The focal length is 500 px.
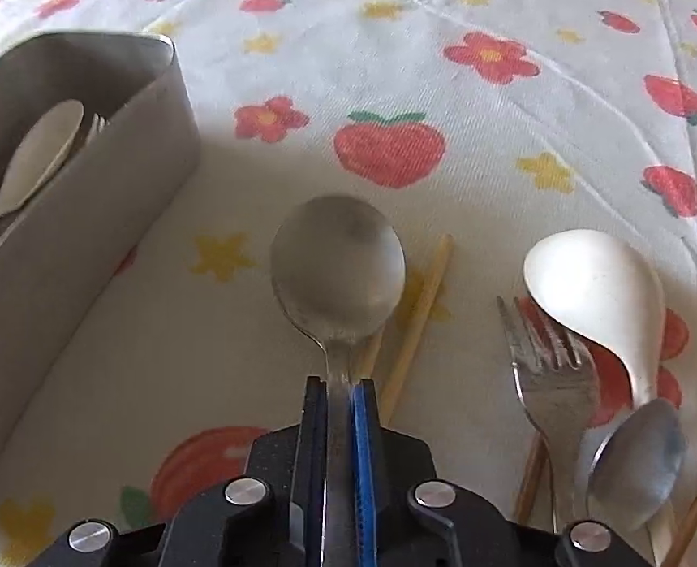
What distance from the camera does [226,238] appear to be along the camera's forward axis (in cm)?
19.1

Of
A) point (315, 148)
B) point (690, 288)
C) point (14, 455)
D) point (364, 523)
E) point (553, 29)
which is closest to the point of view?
point (364, 523)

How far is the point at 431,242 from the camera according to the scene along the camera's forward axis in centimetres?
18.8

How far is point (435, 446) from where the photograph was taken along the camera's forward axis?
0.14 meters

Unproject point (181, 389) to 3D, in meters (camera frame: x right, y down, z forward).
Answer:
(-0.055, 0.035, 0.156)

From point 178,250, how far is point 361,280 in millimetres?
79

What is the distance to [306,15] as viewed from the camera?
0.30m

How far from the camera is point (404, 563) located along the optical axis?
69 mm

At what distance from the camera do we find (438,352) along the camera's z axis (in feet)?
0.53

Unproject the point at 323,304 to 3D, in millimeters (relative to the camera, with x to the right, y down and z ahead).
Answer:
(-8, 6, 151)

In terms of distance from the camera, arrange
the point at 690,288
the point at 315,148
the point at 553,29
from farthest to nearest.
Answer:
the point at 553,29 > the point at 315,148 > the point at 690,288

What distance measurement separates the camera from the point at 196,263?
0.606 feet

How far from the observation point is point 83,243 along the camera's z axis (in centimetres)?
15.9

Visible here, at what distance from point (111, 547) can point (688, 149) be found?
298 millimetres

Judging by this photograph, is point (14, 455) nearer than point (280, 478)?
No

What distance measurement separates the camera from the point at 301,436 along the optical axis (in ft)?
0.32

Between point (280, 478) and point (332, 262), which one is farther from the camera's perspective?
point (332, 262)

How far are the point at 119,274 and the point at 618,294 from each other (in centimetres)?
18.2

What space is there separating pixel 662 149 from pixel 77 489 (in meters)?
0.30

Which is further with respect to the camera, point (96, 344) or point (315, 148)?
point (315, 148)

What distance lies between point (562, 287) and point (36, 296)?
0.18 metres

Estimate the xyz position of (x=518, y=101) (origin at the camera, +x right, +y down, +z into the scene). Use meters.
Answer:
(0.089, -0.094, 0.239)

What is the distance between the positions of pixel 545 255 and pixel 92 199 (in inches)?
6.35
